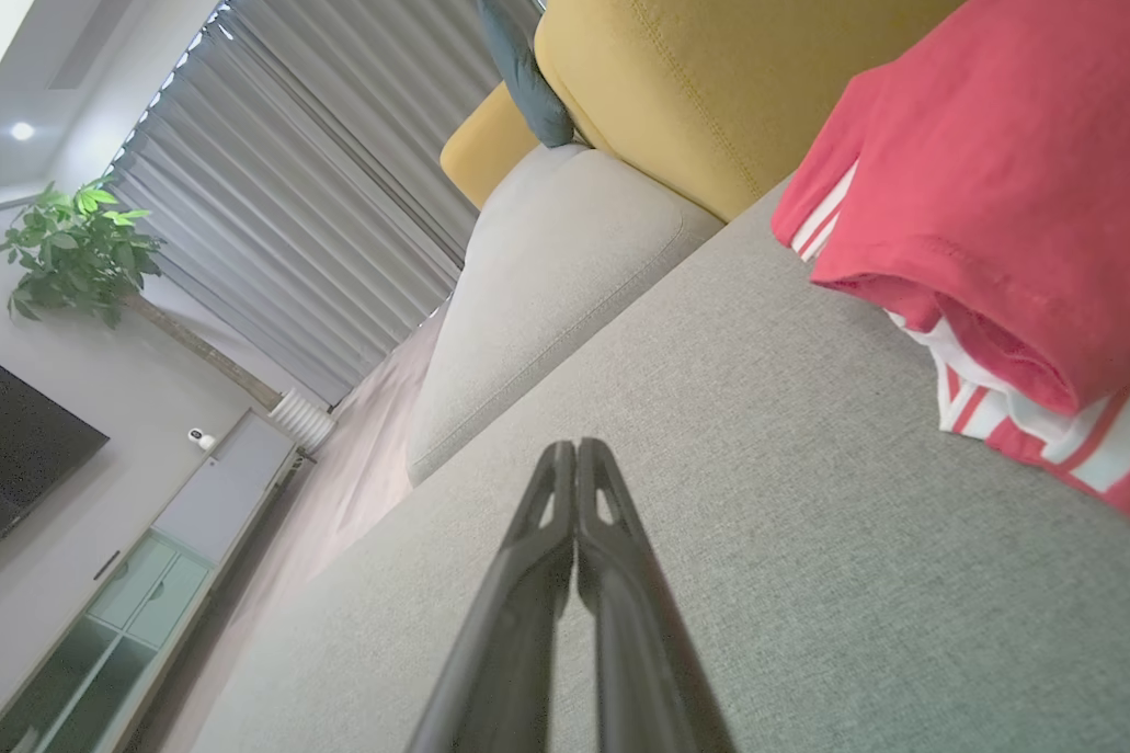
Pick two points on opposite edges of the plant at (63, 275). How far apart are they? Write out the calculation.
Real size ~ 73.0 cm
Opposite edges: (27, 318), (117, 212)
Apparent size = sqrt((117 - 27)**2 + (318 - 212)**2) = 139 px
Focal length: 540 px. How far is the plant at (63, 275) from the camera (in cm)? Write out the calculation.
Depth = focal length * real size / apparent size = 540 * 73.0 / 139 = 283.6 cm
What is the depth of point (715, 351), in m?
0.317
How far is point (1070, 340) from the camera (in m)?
0.134
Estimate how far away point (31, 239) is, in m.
2.762
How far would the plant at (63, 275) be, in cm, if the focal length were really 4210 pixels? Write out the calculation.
Depth = focal length * real size / apparent size = 4210 * 73.0 / 139 = 2211.0 cm
